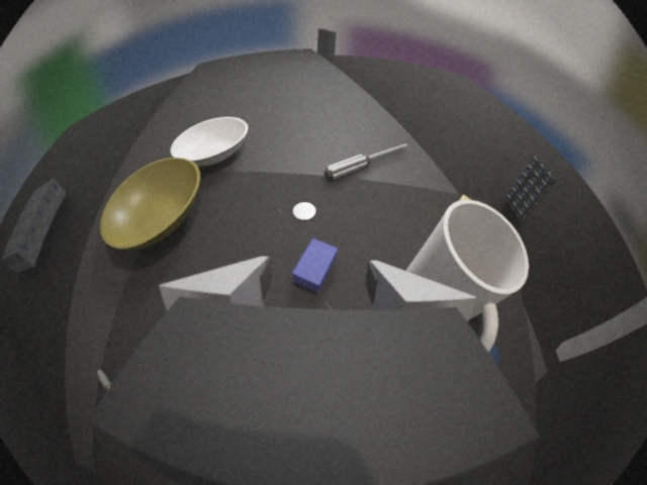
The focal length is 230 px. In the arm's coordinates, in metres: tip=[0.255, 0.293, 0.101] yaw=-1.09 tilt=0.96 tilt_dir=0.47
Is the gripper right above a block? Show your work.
Block: at (314, 265)
Going straight down, the gripper lands at: (316, 302)
Gap right in the image ≈ -0.003 m
Gap up in the image ≈ 0.027 m
Image right, in the arm's axes = (cos(yaw), sin(yaw)) = (cos(-1.09), sin(-1.09)) = (0.462, -0.887)
Image up, in the arm's axes = (-sin(yaw), cos(yaw)) = (0.887, 0.462)
Move = gap right × image right + gap up × image up = -0.003 × (0.462, -0.887) + 0.027 × (0.887, 0.462) = (0.023, 0.015) m
Target = tip + move = (0.255, 0.293) + (0.023, 0.015) = (0.278, 0.308) m
Distance to move = √(0.023² + 0.015²) = 0.027 m
Lined up (within 0.02 m)? 0.027 ≥ 0.02, so no
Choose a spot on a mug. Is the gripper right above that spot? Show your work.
Mug: at (479, 254)
Going straight down, the gripper lands at: (316, 302)
Gap right in the image ≈ 0.147 m
Gap up in the image ≈ 0.031 m
Image right, in the arm's axes = (cos(yaw), sin(yaw)) = (cos(-1.09), sin(-1.09)) = (0.462, -0.887)
Image up, in the arm's axes = (-sin(yaw), cos(yaw)) = (0.887, 0.462)
Move = gap right × image right + gap up × image up = 0.147 × (0.462, -0.887) + 0.031 × (0.887, 0.462) = (0.095, -0.116) m
Target = tip + move = (0.255, 0.293) + (0.095, -0.116) = (0.350, 0.177) m
Distance to move = √(0.095² + (-0.116)²) = 0.150 m
Lined up (within 0.02 m)? 0.150 ≥ 0.02, so no
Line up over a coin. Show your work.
Coin: at (304, 211)
Going straight down, the gripper lands at: (316, 302)
Gap right in the image ≈ -0.017 m
Gap up in the image ≈ 0.098 m
Image right, in the arm's axes = (cos(yaw), sin(yaw)) = (cos(-1.09), sin(-1.09)) = (0.462, -0.887)
Image up, in the arm's axes = (-sin(yaw), cos(yaw)) = (0.887, 0.462)
Move = gap right × image right + gap up × image up = -0.017 × (0.462, -0.887) + 0.098 × (0.887, 0.462) = (0.079, 0.060) m
Target = tip + move = (0.255, 0.293) + (0.079, 0.060) = (0.334, 0.353) m
Distance to move = √(0.079² + 0.060²) = 0.099 m
Lined up before the move (within 0.02 m)? 0.099 ≥ 0.02, so no
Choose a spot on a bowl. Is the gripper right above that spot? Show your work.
Bowl: at (150, 203)
Going straight down, the gripper lands at: (316, 302)
Gap right in the image ≈ -0.222 m
Gap up in the image ≈ 0.106 m
Image right, in the arm's axes = (cos(yaw), sin(yaw)) = (cos(-1.09), sin(-1.09)) = (0.462, -0.887)
Image up, in the arm's axes = (-sin(yaw), cos(yaw)) = (0.887, 0.462)
Move = gap right × image right + gap up × image up = -0.222 × (0.462, -0.887) + 0.106 × (0.887, 0.462) = (-0.009, 0.246) m
Target = tip + move = (0.255, 0.293) + (-0.009, 0.246) = (0.246, 0.539) m
Distance to move = √((-0.009)² + 0.246²) = 0.246 m
Lined up (within 0.02 m)? 0.246 ≥ 0.02, so no
